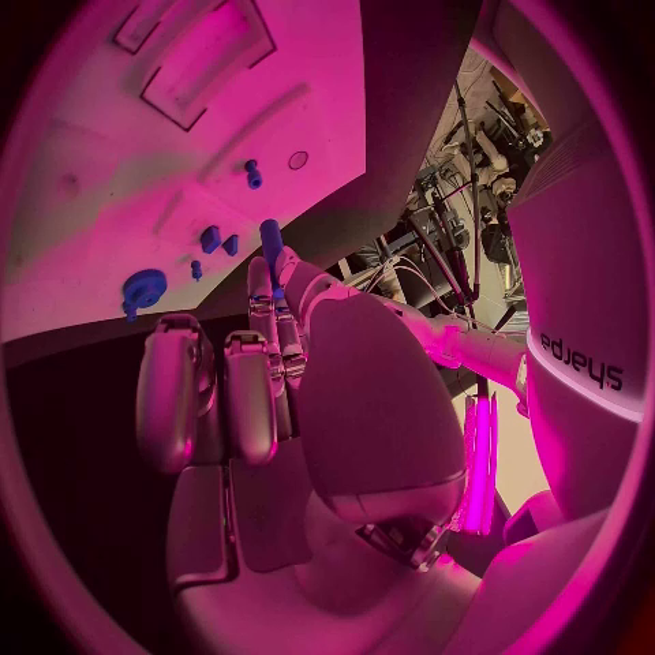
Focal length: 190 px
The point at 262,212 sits 21 cm from the camera.
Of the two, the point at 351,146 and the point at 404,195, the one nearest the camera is the point at 351,146.
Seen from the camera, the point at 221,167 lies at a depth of 12 cm.
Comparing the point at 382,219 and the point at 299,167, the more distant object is the point at 382,219.
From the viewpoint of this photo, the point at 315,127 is 14 cm away.
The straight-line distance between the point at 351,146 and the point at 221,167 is 15 cm.
